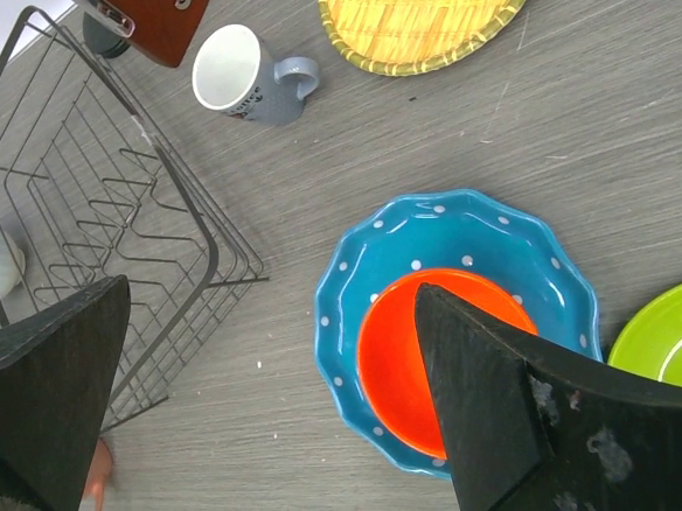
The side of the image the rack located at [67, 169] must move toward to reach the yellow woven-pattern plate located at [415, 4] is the right.
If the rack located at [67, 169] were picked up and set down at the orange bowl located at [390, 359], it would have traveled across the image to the right.
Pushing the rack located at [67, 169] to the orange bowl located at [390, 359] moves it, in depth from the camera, closer
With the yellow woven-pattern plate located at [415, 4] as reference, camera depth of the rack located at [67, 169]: farther.
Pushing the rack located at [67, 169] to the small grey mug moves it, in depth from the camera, closer
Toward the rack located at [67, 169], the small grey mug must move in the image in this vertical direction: down.
